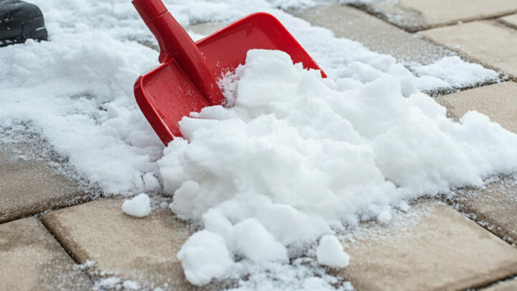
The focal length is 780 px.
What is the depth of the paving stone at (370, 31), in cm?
185.3
